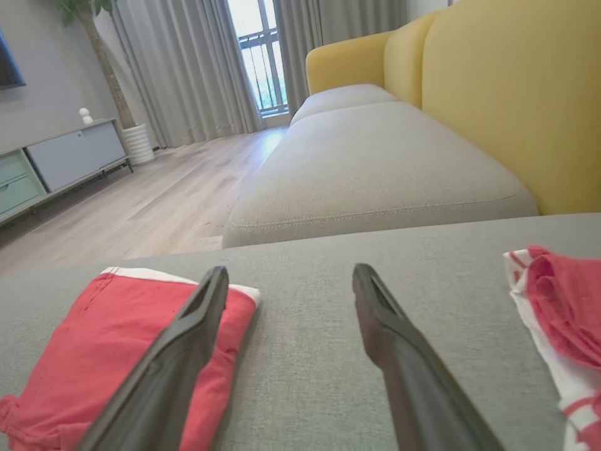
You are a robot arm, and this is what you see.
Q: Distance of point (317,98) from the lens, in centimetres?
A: approximately 210.0 centimetres
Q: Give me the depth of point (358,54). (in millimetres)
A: approximately 2431 millimetres
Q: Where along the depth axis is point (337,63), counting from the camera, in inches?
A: approximately 98.1 inches
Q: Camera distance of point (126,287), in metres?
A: approximately 0.256 metres
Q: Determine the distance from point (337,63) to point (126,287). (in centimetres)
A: approximately 262.3 centimetres
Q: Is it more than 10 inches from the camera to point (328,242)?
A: yes
